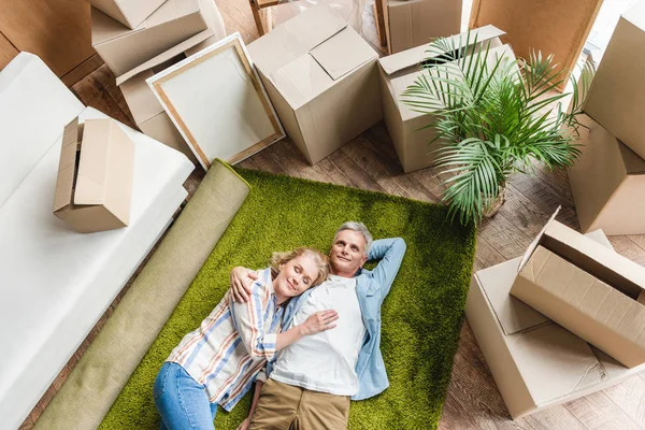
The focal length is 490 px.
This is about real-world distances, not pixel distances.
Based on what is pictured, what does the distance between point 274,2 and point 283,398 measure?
1730mm

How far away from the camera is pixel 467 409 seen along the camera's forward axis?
1.78m

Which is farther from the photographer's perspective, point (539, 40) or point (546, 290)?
point (539, 40)

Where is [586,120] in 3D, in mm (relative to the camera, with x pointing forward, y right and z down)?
(1868, 997, -355)

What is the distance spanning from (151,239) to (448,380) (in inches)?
49.3

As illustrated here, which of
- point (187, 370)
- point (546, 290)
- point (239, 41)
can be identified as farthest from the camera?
point (239, 41)

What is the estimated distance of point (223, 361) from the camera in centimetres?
173

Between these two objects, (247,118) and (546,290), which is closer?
(546,290)

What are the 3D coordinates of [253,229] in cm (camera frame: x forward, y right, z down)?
(217, -30, 6)

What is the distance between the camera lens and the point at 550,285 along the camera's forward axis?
1.30 m

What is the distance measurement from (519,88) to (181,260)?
1.42 m

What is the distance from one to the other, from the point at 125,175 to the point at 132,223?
0.57 feet

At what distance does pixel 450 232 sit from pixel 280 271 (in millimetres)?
733

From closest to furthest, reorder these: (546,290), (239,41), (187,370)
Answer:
1. (546,290)
2. (187,370)
3. (239,41)

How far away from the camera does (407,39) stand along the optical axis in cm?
223

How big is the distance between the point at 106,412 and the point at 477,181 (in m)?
1.58

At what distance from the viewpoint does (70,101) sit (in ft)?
6.58

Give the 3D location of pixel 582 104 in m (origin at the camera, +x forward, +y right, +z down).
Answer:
(1.75, 0.92, -0.39)

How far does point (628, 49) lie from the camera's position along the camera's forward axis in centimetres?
148

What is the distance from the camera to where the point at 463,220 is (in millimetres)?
2064

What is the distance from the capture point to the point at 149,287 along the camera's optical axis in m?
1.99

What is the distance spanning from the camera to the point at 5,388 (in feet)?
5.16

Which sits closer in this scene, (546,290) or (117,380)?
(546,290)
